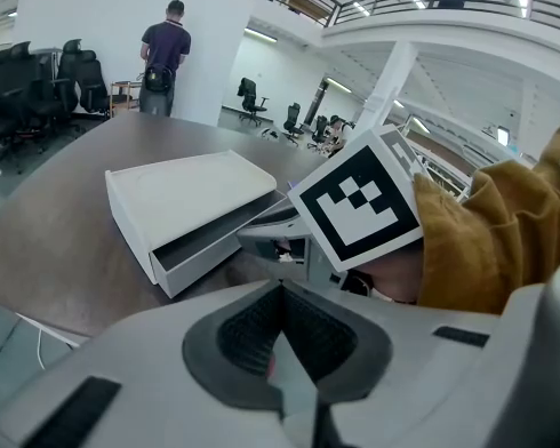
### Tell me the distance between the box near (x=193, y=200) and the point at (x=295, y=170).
It comes to 48.9 cm.

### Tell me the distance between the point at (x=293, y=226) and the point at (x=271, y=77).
It comes to 581.0 cm.

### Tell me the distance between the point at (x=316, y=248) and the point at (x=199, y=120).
It comes to 294.0 cm.

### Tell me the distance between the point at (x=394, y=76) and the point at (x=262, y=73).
It comes to 397.8 cm.

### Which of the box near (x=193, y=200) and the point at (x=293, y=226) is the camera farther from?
The box near (x=193, y=200) is the farther one.

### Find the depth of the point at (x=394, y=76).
Around 151.3 cm.

